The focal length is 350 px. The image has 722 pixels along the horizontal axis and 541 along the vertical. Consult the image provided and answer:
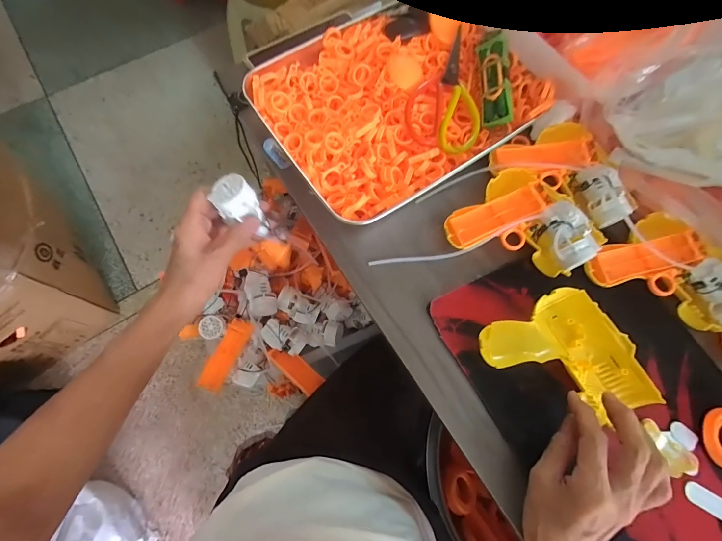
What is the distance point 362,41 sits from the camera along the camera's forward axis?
1.416 feet

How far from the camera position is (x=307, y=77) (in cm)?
43.5

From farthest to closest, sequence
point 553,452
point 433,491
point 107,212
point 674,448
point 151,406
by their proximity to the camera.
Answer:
point 107,212, point 151,406, point 433,491, point 674,448, point 553,452

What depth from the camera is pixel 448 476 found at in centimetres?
52.8

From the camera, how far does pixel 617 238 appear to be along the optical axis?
40.3 centimetres

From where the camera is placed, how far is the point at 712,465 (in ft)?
1.068

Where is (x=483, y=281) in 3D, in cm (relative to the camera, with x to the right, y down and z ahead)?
(13.5, 1.2, 39.1)

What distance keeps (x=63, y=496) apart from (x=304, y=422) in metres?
0.260

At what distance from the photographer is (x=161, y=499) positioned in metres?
0.933

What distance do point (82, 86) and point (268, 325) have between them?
5.213ft

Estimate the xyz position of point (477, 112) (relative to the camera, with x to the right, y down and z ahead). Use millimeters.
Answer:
(135, -183, 408)

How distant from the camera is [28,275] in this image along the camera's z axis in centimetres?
82.1

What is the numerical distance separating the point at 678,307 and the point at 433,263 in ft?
0.841

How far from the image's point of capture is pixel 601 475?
0.856ft

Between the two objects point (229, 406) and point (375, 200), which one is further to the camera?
point (229, 406)

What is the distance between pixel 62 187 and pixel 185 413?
2.903 feet

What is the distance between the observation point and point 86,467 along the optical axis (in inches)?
11.36

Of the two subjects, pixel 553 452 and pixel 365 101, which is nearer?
pixel 553 452

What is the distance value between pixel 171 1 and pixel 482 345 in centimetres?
205.9

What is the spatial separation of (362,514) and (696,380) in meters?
0.358

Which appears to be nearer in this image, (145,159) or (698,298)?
(698,298)

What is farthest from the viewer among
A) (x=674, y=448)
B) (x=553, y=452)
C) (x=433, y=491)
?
(x=433, y=491)

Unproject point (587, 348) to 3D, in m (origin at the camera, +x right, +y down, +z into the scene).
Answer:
(0.231, 0.080, 0.360)
